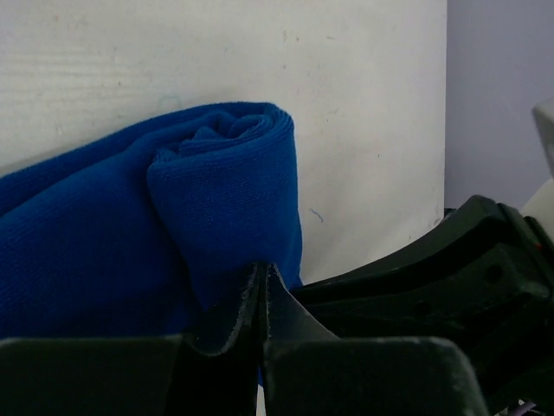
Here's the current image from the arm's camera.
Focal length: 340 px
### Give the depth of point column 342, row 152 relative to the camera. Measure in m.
Its depth is about 0.305 m.

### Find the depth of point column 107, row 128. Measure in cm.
The camera is 14.2 cm from point column 107, row 128.

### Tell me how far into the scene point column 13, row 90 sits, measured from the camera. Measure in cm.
Roughly 11.6 cm from the viewpoint.

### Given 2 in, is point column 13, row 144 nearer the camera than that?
no

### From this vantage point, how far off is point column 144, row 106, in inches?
Approximately 6.1 in.

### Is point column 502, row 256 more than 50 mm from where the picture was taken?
yes

